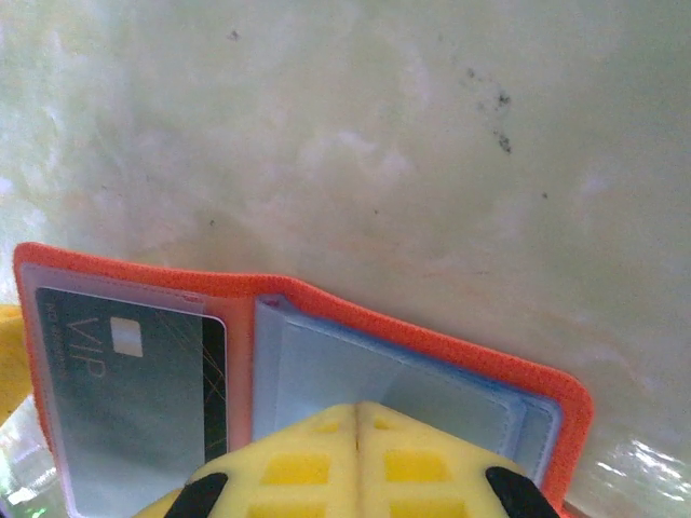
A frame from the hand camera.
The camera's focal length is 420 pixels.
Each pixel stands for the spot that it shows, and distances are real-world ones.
Any idea how far pixel (333, 500) is from pixel (186, 35)?

10.8 centimetres

Any idea how far pixel (340, 360) is from pixel (147, 64)?

9.5 centimetres

Any idea how far pixel (388, 292) is from pixel (100, 89)?

10.9 centimetres

If I'm looking through this camera, how far away is pixel (340, 360)?

9.3 centimetres

